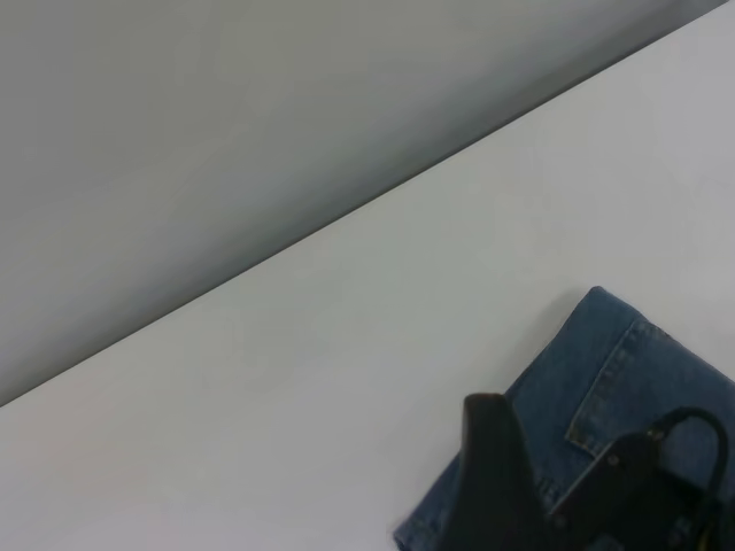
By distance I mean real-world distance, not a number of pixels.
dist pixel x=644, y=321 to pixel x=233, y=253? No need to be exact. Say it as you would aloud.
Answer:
Twenty-eight centimetres.
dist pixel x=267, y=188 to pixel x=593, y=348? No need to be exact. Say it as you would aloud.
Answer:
Twenty-three centimetres.
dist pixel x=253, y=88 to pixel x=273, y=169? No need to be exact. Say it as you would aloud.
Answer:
Eight centimetres.
